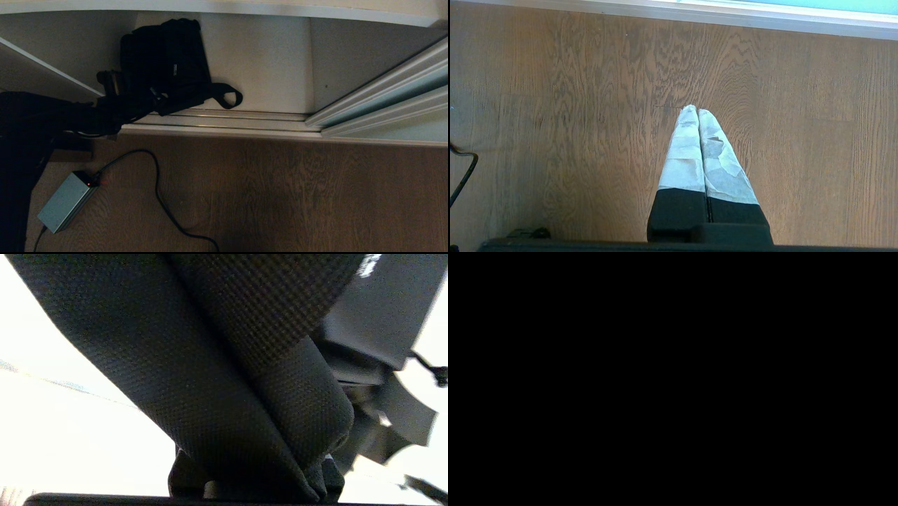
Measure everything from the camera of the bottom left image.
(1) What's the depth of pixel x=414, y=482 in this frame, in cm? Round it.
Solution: 49 cm.
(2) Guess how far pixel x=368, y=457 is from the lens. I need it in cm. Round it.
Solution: 43 cm.
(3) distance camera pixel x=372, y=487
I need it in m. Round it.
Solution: 0.48 m.
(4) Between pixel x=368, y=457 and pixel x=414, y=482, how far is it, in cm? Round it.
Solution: 17 cm.
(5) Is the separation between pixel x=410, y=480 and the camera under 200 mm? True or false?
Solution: False.
